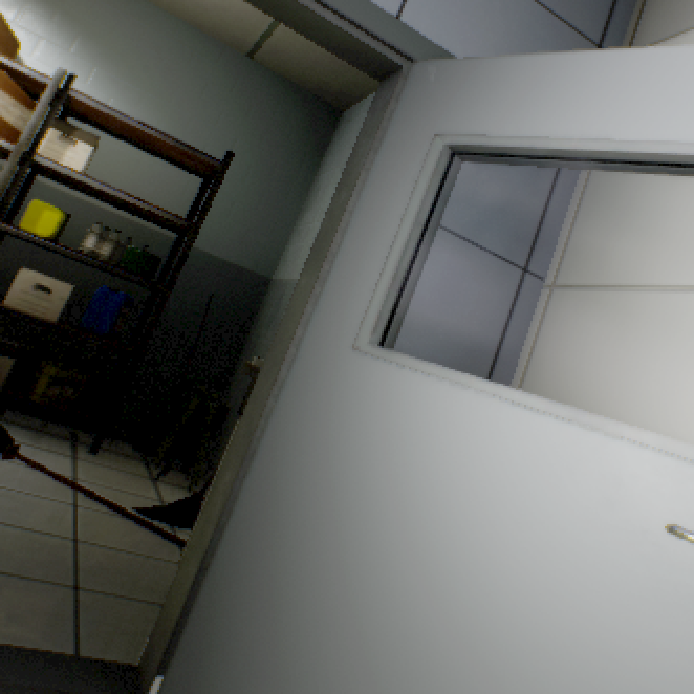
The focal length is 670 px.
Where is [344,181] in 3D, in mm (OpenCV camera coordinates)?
(0, -578, 2263)

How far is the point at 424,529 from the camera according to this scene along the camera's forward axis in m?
1.59

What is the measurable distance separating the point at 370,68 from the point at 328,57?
3046mm

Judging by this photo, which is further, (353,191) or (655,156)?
(353,191)

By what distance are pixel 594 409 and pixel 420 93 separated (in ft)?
3.66

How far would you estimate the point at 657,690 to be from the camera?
121 cm

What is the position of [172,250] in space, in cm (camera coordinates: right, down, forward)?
(-138, -82, 556)

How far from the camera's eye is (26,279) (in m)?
4.54

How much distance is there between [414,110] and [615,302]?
889 millimetres

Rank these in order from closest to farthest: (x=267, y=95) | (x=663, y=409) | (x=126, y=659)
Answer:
(x=663, y=409), (x=126, y=659), (x=267, y=95)

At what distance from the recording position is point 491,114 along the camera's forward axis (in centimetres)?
179

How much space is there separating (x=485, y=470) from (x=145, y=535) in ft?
8.14

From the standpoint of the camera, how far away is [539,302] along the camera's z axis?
7.99 feet

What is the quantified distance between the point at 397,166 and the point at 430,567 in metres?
1.11

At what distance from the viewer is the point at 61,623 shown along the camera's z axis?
2.42 metres

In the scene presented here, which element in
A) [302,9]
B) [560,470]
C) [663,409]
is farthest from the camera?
[302,9]

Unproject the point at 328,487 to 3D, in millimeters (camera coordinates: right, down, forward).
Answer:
(-36, 344, 1805)

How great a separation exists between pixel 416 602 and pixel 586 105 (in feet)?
4.11

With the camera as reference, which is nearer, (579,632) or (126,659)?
(579,632)

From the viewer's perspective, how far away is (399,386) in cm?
174

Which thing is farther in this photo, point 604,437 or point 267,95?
point 267,95

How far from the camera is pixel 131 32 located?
17.4 ft

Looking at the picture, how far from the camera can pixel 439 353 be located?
2.32m
